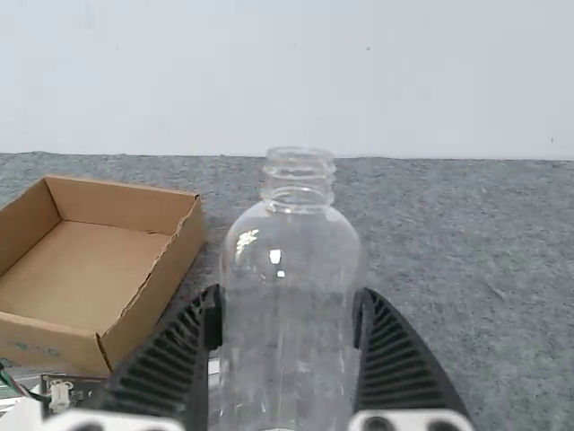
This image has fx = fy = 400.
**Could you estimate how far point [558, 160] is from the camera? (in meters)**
Roughly 0.532 meters from the viewpoint.

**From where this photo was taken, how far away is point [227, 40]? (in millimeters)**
Maybe 442 millimeters.

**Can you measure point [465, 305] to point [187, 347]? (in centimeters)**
About 31.6 centimeters, straight-line.

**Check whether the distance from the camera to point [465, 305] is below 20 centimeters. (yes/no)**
no

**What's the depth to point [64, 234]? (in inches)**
Point [64, 234] sits about 16.3 inches away.

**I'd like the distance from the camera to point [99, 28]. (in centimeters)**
Roughly 43.6 centimeters from the viewpoint.

